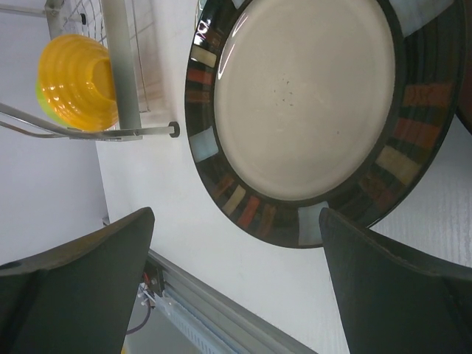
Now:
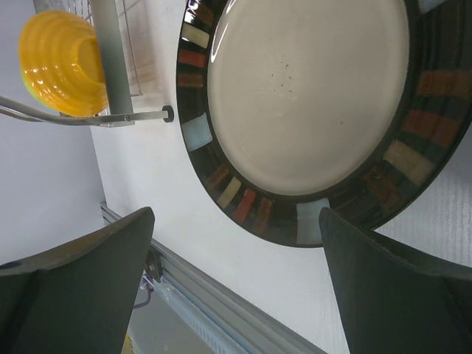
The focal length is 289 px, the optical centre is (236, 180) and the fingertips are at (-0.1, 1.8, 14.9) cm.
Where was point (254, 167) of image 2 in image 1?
[258, 175]
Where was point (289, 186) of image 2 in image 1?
[291, 191]
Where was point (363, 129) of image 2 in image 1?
[357, 137]
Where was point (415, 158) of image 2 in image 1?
[403, 161]
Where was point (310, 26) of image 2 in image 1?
[309, 47]
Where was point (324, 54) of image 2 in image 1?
[321, 71]
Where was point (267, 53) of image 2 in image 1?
[270, 71]
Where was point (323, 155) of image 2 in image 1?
[322, 162]
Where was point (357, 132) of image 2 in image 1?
[352, 140]
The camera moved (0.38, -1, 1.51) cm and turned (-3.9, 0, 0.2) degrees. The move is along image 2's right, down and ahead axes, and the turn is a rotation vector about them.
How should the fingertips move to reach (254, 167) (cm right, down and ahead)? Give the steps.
Same point in image 1: (258, 175)
Lens distortion: small, but there's too little parallax to triangulate reliably
Estimated depth: about 22.9 cm
Right of the camera = (x - centre x) * depth / focal length = (254 - 236) * 22.9 / 289 = 1.4 cm
Down from the camera = (y - centre y) * depth / focal length = (167 - 180) * 22.9 / 289 = -1.0 cm
From the fingertips = (right, down, depth) - fingertips = (1.4, -1.0, 22.9) - (-0.1, 1.8, 14.9) = (1.5, -2.8, 8.0) cm
If I closed now, would that point be between the fingertips? no
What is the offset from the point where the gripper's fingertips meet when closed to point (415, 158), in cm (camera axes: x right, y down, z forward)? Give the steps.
Same point in image 1: (403, 161)
Lens distortion: small
With the camera's turn undone = (403, 161) rotated by (3.9, 0, -0.2) degrees = (404, 141)
Parallax in y = 141 - 158 = -17 px
Pixels from centre = 141 - 180 = -39 px
Depth = (focal length * move down - pixels from centre * move ahead) / parallax = (289 * (-1) - (-39) * 1.51) / (-17) = (-289 - (-58.89)) / (-17) = -230.11 / (-17) = 13.5 cm
Right of the camera = (x - centre x) * depth / focal length = (415 - 236) * 13.5 / 289 = 8.4 cm
Down from the camera = (y - centre y) * depth / focal length = (158 - 180) * 13.5 / 289 = -1.0 cm
From the fingertips = (right, down, depth) - fingertips = (8.4, -1.0, 13.5) - (-0.1, 1.8, 14.9) = (8.5, -2.8, -1.4) cm
If I closed now, would that point be between the fingertips? no
